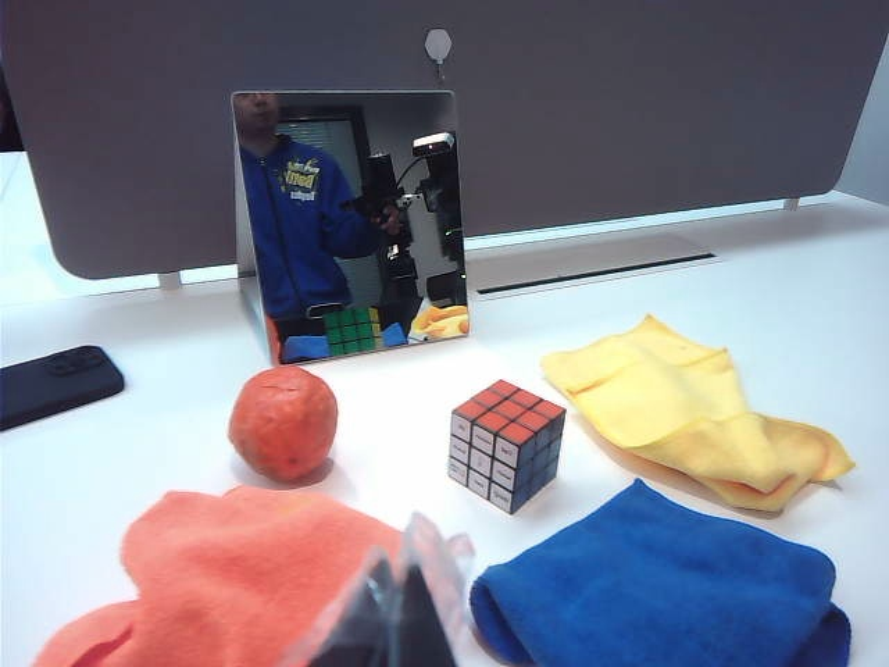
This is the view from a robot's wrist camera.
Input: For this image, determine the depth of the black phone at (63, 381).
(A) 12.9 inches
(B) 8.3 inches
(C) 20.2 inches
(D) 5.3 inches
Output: (C)
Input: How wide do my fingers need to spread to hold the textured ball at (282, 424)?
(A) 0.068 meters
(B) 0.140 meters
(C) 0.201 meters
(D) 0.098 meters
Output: (A)
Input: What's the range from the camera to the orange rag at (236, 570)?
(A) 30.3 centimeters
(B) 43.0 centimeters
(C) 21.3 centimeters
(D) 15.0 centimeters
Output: (A)
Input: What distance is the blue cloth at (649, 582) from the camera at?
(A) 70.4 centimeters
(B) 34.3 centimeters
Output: (B)
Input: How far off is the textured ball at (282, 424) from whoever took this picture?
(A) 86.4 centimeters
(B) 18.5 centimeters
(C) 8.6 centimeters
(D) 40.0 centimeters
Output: (D)
